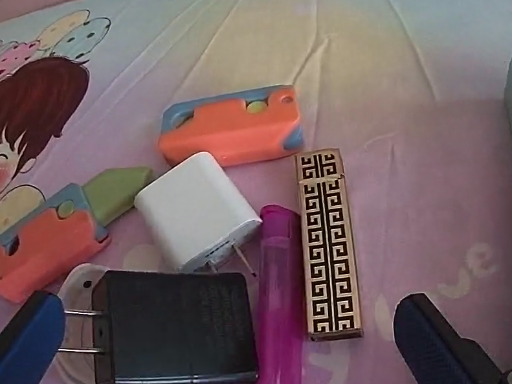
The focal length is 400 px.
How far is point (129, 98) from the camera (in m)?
0.24
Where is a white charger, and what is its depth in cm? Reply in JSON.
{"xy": [199, 219], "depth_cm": 16.0}
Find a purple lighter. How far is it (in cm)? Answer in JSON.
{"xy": [281, 294], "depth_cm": 14.3}
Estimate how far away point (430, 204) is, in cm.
15.4
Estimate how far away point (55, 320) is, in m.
0.10
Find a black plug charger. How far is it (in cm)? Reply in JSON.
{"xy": [162, 330], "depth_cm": 11.8}
